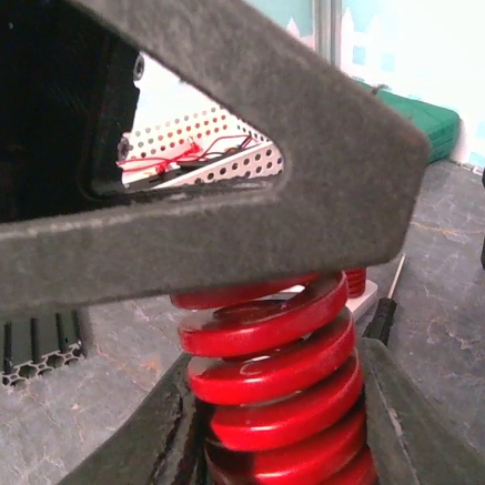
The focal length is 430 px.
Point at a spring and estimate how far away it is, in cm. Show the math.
Position in the image: (274, 371)
Edges: (200, 400), (361, 377)
Apparent size = √((361 - 200)² + (400 - 377)²) = 163 px
Real size ≈ 2.9 cm
Distance = focal length · real size / apparent size = 430 · 2.9 / 163 = 7.7 cm
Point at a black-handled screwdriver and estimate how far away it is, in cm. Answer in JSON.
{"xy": [380, 326], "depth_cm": 33.7}
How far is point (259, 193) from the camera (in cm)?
5.7
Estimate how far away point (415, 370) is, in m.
0.32
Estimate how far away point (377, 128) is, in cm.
5.5
